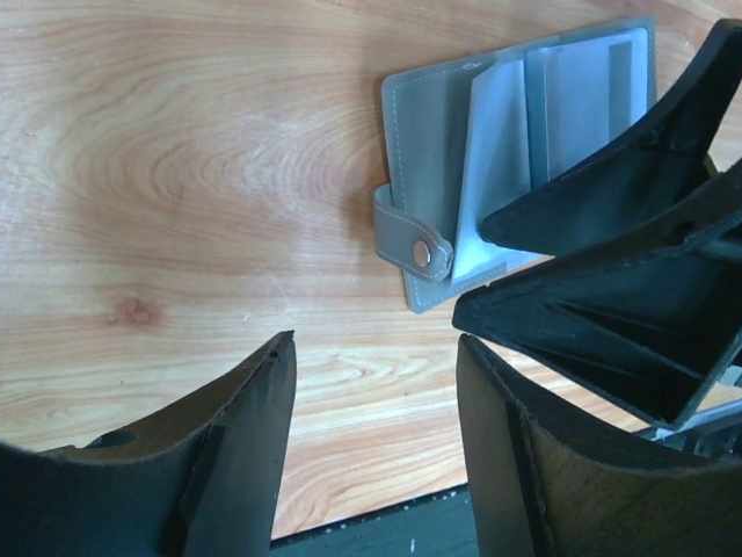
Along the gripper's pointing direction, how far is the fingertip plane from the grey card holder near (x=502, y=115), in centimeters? Close to 11.3 cm.
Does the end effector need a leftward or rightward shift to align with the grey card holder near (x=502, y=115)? Pretty sure it's right.
